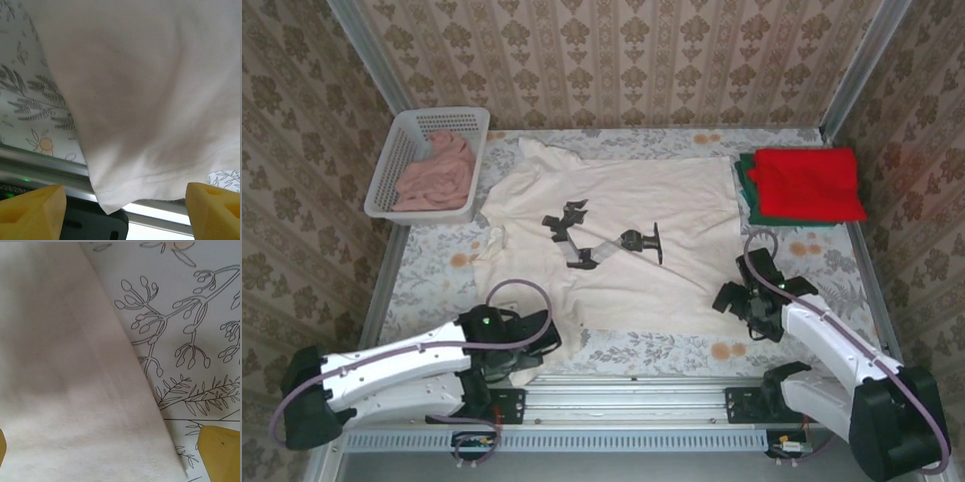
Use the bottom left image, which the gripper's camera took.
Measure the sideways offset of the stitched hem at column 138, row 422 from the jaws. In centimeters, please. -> Roughly 2.1 cm to the right.
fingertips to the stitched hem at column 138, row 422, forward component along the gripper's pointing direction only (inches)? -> 0.6 in from the fingertips.
